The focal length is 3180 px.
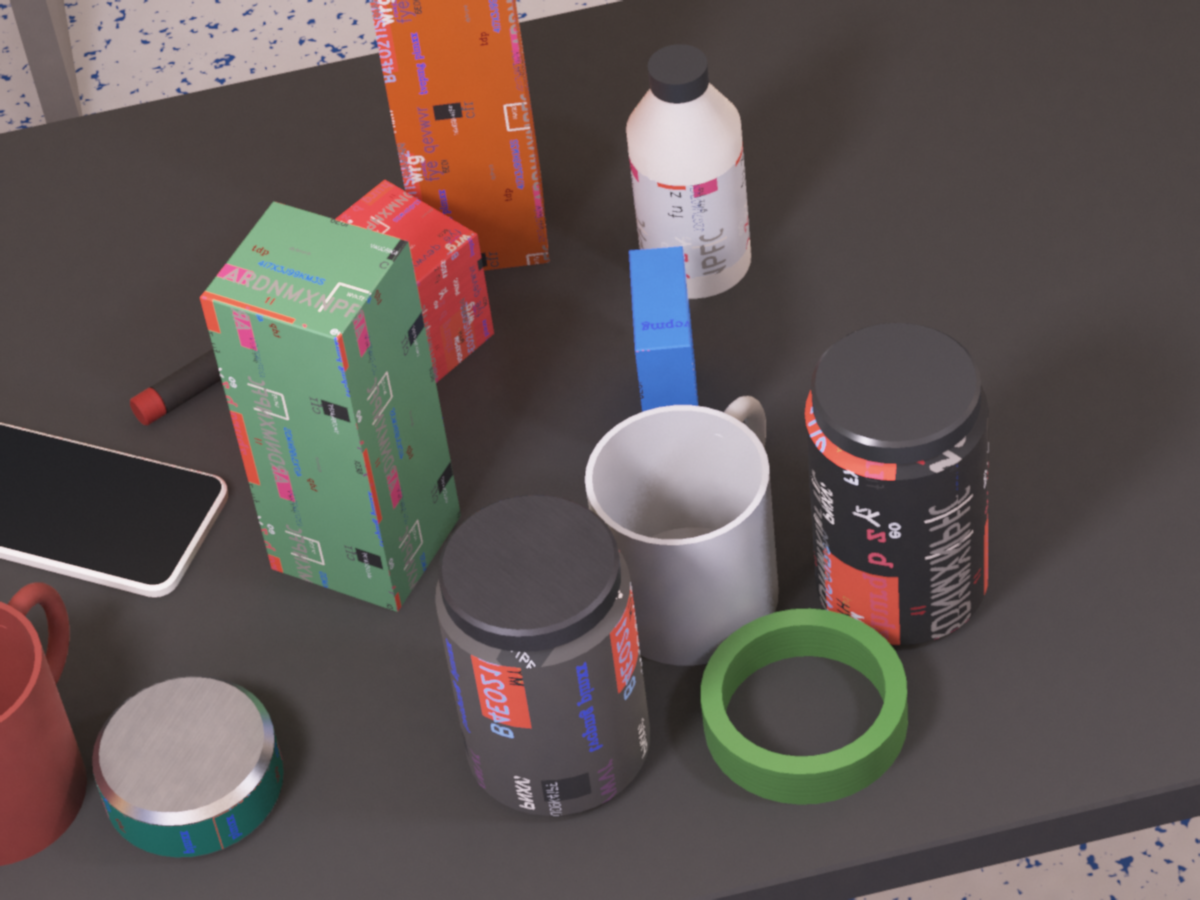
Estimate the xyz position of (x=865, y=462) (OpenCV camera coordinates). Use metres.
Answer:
(0.119, 0.006, 1.419)

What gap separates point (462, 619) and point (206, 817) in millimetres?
167

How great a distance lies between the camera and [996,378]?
162.0 cm

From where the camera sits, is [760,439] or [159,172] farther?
[159,172]

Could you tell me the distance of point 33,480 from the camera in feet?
5.32

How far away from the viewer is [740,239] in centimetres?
166.3

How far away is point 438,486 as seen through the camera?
61.23 inches

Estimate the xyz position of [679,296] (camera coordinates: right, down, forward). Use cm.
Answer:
(3.9, -7.5, 155.7)

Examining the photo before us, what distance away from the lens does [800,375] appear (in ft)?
5.36

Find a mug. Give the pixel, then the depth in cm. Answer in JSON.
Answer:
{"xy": [35, 729], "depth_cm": 143.2}

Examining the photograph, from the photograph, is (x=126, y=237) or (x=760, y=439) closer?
(x=760, y=439)

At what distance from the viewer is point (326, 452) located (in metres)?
1.48

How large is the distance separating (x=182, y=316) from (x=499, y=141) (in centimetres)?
20.4

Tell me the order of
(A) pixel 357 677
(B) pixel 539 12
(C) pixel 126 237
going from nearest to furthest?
1. (A) pixel 357 677
2. (C) pixel 126 237
3. (B) pixel 539 12

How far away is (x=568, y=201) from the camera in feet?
5.69

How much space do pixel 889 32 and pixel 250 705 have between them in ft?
1.90

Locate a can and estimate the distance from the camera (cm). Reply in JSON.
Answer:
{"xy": [188, 766], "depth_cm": 146.0}

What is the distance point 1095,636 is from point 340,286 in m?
0.39

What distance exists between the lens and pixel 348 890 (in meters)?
1.45
